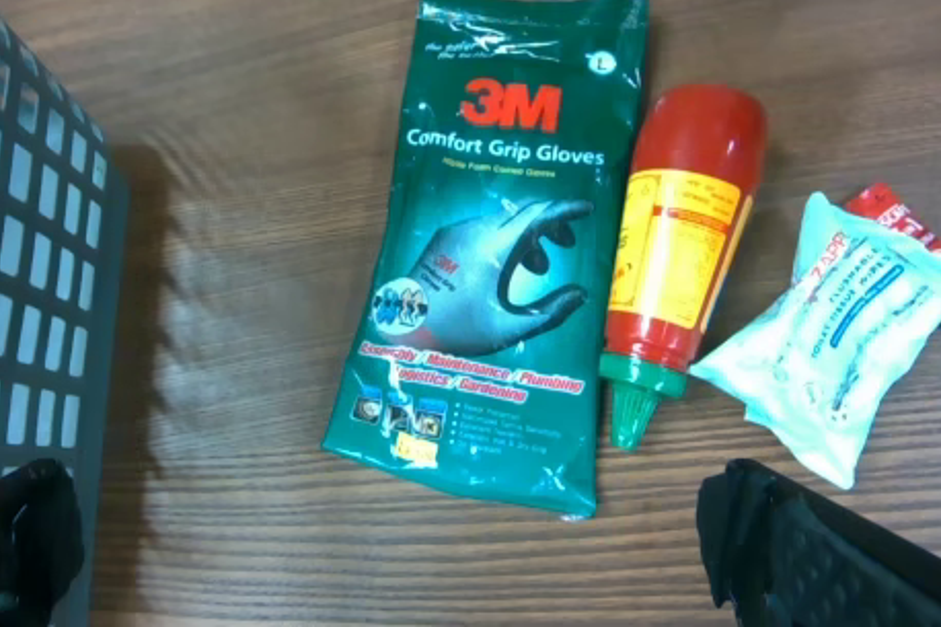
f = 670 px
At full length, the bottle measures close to 16.9 centimeters.
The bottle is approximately 4.9 centimeters in width.
